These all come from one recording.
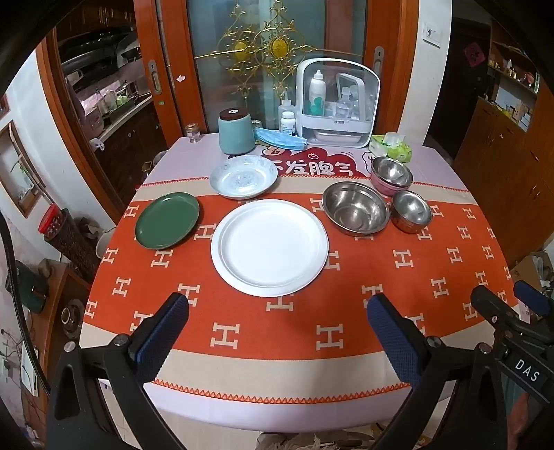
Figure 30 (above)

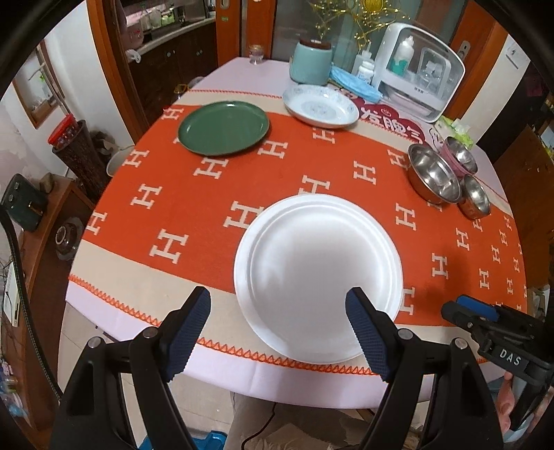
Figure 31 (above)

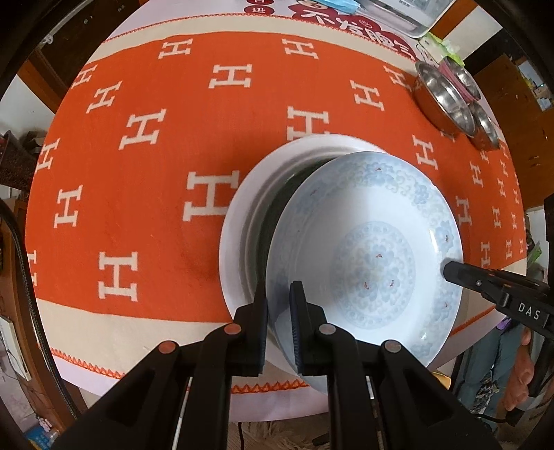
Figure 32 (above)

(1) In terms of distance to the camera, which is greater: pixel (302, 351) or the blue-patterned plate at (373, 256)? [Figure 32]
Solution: the blue-patterned plate at (373, 256)
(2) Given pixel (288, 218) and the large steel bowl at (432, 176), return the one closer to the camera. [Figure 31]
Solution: pixel (288, 218)
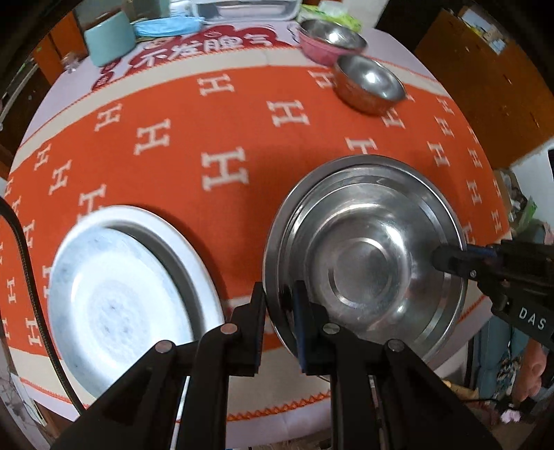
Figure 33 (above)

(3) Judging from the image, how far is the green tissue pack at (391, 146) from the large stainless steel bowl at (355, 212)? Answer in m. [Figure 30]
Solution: 0.327m
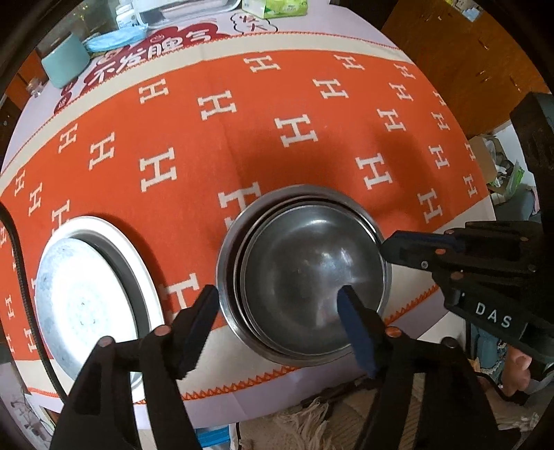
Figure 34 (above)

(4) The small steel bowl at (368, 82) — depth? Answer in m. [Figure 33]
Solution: 0.238m
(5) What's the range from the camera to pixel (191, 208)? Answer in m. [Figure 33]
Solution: 0.197m
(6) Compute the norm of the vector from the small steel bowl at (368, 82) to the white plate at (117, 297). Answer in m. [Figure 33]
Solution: 0.417m
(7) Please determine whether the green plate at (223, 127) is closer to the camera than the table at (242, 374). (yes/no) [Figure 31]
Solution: no
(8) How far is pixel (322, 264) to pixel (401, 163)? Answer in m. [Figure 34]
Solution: 0.210m
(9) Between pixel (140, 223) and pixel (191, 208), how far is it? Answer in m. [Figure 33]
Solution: 0.054m
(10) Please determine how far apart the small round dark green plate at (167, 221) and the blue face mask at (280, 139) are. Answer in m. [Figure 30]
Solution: 0.423m
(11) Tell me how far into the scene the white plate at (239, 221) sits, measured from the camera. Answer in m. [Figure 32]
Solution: 0.156m
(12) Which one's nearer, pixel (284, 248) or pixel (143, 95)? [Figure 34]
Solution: pixel (284, 248)
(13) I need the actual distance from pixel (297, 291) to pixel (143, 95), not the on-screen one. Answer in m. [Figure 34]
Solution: 0.339m
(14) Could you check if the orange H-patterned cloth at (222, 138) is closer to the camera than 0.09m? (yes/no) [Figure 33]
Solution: no
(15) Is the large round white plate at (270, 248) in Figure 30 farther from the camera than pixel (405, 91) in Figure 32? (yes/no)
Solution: yes
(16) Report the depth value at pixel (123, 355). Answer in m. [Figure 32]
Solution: 0.141m
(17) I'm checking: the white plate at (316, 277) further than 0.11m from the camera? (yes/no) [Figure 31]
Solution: yes
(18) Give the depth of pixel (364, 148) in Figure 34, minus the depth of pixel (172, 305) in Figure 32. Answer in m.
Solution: 0.094m
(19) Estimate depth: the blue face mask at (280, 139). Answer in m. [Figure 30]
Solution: 0.637m
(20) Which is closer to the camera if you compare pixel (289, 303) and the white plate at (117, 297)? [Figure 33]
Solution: pixel (289, 303)
